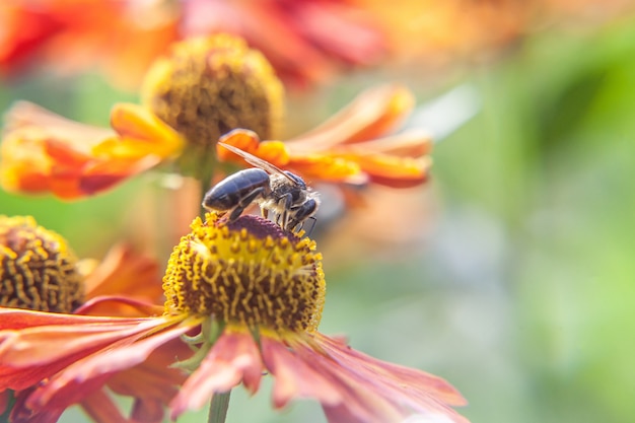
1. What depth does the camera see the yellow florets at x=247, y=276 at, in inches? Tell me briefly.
The yellow florets at x=247, y=276 sits about 7.4 inches away.
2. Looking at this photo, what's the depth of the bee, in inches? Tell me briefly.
I'd estimate 7.9 inches.
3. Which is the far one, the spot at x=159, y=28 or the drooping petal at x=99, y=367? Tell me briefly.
the spot at x=159, y=28
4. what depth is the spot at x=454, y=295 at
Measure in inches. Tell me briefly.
Somewhere near 11.5 inches.
